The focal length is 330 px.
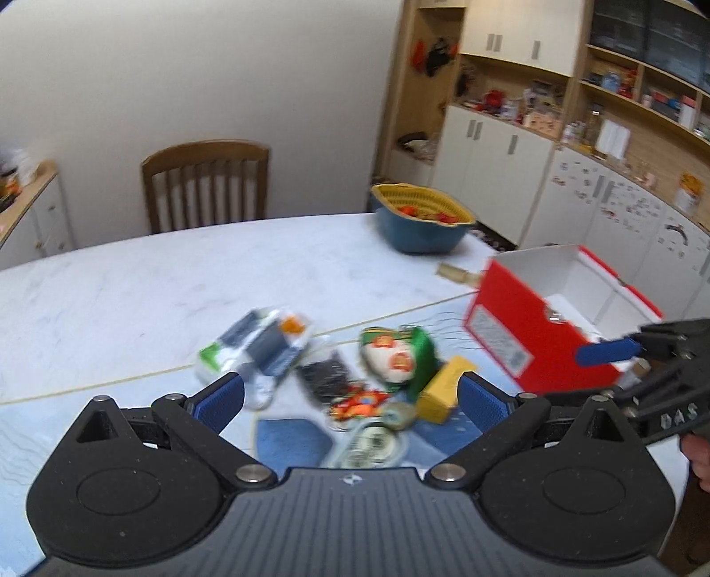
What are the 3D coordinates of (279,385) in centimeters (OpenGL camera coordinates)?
(-7.2, -9.0, -31.9)

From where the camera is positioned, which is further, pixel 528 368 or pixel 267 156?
pixel 267 156

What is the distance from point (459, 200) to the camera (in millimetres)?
2519

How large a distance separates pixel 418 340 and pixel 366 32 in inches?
50.38

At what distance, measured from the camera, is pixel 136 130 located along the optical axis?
84.1 cm

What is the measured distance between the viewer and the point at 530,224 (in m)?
2.003

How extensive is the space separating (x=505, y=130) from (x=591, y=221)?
888 mm

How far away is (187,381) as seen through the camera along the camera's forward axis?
0.987 ft

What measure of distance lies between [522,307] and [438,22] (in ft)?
11.151

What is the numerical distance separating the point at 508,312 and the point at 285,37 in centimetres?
115.4

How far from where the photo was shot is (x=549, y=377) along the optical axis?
1.037 ft

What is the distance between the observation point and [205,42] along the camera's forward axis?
0.776 meters

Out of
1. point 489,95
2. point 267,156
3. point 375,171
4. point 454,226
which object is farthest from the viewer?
point 375,171

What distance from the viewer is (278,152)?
1.181m

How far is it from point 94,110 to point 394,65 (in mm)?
2781

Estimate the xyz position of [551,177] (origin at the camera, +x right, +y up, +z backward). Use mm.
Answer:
(1293, 767, -1770)

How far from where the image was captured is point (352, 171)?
1406mm

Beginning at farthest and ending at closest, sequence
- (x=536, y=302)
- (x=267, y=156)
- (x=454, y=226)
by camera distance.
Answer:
(x=267, y=156) > (x=454, y=226) > (x=536, y=302)

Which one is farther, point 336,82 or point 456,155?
point 456,155

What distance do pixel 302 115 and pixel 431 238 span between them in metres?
0.904

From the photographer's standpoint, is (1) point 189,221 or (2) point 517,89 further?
(2) point 517,89

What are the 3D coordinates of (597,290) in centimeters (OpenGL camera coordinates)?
(43.8, 1.1, -47.5)

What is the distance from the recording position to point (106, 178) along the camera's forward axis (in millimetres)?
868
